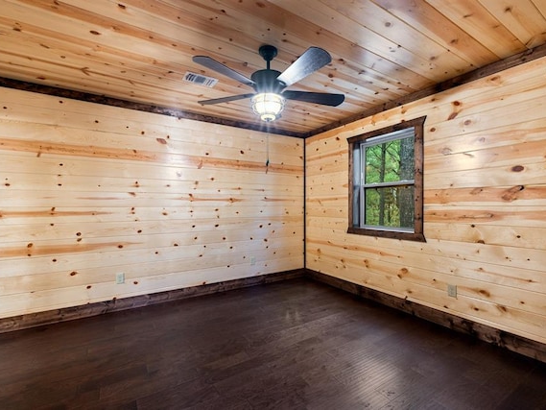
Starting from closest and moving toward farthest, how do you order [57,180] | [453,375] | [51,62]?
[453,375] < [51,62] < [57,180]

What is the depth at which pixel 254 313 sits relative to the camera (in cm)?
320

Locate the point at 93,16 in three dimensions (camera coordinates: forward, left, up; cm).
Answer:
(191, 124, 130)

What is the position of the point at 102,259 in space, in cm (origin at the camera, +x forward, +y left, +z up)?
(327, 201, -65)

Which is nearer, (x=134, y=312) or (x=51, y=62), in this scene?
(x=51, y=62)

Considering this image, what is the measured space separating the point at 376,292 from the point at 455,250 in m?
1.15

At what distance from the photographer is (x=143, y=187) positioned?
3499 mm

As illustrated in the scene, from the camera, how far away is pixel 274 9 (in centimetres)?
178

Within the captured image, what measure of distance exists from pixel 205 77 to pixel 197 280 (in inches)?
103

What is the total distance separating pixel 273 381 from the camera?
200 centimetres

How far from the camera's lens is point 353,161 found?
12.6ft

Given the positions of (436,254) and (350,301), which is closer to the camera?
(436,254)

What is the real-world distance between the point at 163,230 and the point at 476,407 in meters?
3.48

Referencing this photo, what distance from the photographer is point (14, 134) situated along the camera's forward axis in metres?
2.88

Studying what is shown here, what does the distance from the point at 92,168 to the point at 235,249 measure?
6.85 feet

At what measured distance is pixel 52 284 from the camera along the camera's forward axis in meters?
3.03

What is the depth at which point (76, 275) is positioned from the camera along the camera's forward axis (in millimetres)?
3141

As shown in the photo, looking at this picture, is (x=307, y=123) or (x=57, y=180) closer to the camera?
(x=57, y=180)

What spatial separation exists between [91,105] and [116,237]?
5.16 feet

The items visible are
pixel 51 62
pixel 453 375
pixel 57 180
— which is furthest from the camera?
pixel 57 180

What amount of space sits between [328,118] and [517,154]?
7.45 ft

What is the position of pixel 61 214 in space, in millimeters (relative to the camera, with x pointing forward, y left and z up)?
(3092, 2342, -107)

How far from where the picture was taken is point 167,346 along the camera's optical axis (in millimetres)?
2512
